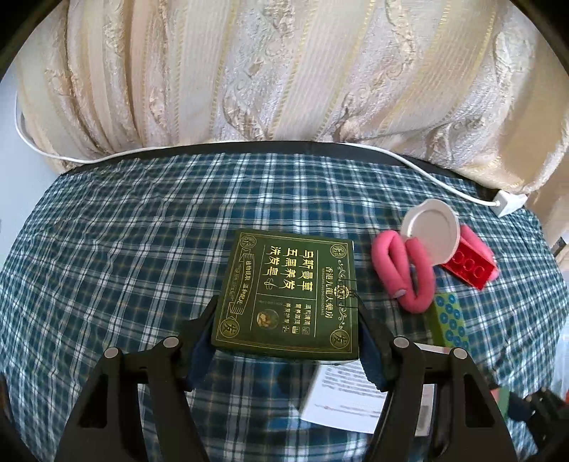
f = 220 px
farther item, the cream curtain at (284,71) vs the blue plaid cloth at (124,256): the cream curtain
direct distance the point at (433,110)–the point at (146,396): 0.44 metres
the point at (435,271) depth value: 0.18 metres
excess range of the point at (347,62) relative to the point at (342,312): 0.12 metres
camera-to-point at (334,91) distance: 0.24 metres
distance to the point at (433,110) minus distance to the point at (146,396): 0.11 metres
